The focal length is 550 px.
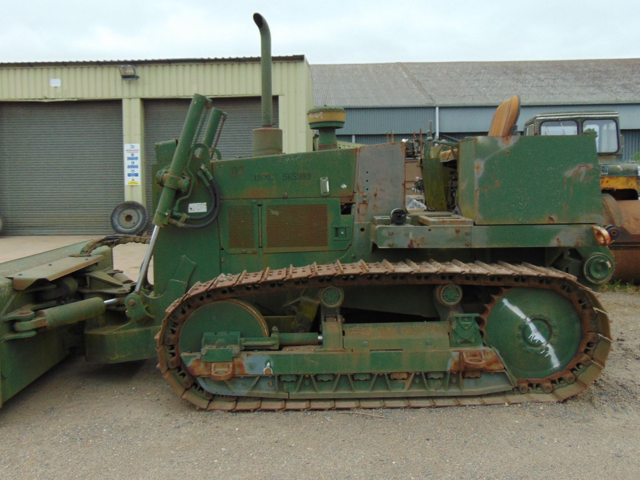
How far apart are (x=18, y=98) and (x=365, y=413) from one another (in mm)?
16129

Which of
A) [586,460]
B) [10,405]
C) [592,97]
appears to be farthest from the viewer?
[592,97]

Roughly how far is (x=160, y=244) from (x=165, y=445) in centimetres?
175

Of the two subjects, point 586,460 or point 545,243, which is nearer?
point 586,460

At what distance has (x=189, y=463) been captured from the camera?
337 cm

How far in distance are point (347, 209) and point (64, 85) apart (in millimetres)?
14417

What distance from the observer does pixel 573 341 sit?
434cm

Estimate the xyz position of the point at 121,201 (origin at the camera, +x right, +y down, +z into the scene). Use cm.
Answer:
(-613, -120, 1681)

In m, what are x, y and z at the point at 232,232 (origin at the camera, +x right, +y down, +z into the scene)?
(-0.75, -0.06, 4.73)

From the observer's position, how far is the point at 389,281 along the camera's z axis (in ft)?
13.4

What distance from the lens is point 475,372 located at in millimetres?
4230

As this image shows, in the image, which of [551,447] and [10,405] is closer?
[551,447]

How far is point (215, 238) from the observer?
15.5ft

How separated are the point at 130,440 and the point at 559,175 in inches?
145

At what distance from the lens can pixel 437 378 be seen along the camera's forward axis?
423cm

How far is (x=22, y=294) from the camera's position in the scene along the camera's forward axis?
4.18 meters

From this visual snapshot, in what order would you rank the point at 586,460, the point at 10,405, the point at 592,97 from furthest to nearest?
the point at 592,97 → the point at 10,405 → the point at 586,460

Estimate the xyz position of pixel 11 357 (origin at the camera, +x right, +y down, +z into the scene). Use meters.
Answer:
(-2.26, 0.86, 3.99)

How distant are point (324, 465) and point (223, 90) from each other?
14.1 m

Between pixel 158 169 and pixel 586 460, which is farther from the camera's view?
pixel 158 169

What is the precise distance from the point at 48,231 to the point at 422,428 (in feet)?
52.8

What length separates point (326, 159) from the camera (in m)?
4.67

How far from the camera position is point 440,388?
4.21 metres
